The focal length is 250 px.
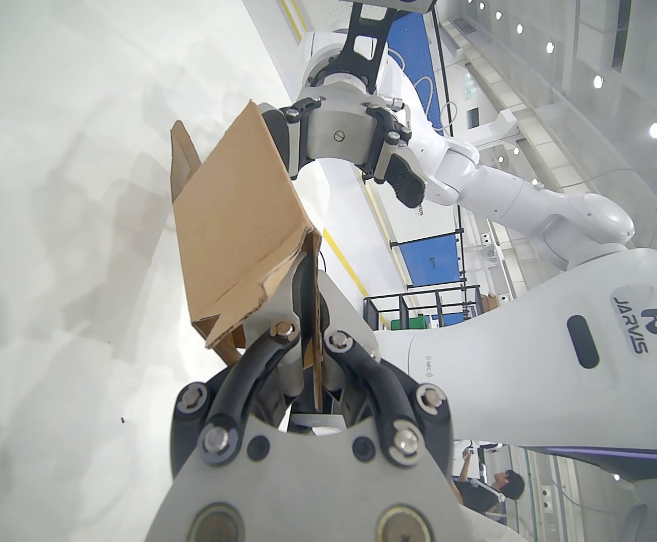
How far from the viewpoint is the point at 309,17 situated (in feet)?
6.872

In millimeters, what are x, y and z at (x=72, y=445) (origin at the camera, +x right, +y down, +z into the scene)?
(-166, 117, 152)

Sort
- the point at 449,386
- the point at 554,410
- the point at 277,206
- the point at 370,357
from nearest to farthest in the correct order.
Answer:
the point at 370,357 < the point at 277,206 < the point at 554,410 < the point at 449,386

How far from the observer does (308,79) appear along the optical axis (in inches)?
9.06

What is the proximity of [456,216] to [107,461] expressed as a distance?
13.000 ft

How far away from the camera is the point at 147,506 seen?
0.184 m

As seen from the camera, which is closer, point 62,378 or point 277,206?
point 277,206

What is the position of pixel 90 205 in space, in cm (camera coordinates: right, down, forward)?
(-17.9, -5.6, 18.7)

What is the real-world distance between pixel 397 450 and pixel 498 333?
44.7 centimetres

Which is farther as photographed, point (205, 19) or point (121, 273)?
point (205, 19)

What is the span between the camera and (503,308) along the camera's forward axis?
417 mm

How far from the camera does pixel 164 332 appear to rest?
0.751 ft

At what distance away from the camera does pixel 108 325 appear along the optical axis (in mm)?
188

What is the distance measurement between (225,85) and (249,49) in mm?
142

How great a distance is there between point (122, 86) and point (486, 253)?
5.621m

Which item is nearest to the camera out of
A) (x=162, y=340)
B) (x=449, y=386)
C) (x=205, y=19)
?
(x=162, y=340)

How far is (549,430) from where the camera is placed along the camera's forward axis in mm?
300

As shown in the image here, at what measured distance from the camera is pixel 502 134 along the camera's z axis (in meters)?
4.280

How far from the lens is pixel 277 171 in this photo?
112 millimetres

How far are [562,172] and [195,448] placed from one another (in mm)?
5678

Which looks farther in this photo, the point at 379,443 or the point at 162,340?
the point at 162,340

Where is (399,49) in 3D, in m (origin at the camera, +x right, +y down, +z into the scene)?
(0.765, -2.034, 2.091)

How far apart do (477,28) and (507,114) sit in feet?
7.320
